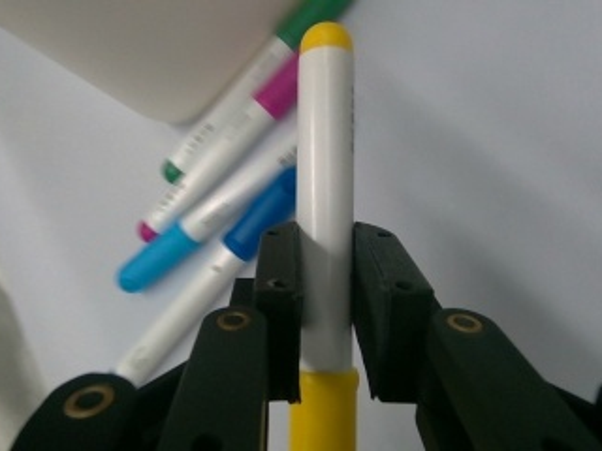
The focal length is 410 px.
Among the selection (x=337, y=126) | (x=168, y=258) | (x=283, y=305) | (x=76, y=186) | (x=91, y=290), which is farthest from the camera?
(x=76, y=186)

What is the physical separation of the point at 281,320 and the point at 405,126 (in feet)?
0.429

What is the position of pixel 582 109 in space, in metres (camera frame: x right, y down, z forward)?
(0.105, -0.043, 0.157)

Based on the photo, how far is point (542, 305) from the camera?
147 millimetres

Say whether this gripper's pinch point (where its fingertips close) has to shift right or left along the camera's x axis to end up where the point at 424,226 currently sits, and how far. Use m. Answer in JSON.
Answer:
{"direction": "right", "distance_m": 0.046}

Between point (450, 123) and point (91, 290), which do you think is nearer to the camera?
point (450, 123)

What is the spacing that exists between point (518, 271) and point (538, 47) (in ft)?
0.300

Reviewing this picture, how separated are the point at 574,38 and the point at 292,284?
16.3 cm

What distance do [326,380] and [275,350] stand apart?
0.065 ft

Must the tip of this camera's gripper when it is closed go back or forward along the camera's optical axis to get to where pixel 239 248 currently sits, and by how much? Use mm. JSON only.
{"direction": "forward", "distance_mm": 69}

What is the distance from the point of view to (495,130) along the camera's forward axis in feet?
0.546

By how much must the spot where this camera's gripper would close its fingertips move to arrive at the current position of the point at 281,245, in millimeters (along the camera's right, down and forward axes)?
(-8, -2, -20)

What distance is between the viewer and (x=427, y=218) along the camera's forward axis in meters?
0.168

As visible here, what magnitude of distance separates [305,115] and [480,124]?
0.101 metres

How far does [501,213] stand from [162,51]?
15.2 centimetres

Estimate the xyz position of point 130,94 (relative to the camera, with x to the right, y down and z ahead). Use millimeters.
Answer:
(-79, -61, 186)

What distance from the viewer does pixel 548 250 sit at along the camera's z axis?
15.0 centimetres

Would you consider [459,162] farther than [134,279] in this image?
No

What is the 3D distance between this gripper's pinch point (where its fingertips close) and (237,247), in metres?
0.076

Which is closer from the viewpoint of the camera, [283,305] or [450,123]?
[283,305]

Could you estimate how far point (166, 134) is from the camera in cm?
22.9

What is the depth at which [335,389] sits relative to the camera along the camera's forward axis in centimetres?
9.0

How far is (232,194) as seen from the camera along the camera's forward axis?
0.191 m

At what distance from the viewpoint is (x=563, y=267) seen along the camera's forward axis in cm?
14.8

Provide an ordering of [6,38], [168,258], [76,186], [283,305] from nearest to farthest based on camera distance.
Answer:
[283,305] < [168,258] < [76,186] < [6,38]

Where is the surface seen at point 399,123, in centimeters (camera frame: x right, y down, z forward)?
(4.3, -4.5, 18.1)

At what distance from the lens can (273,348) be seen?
0.076m
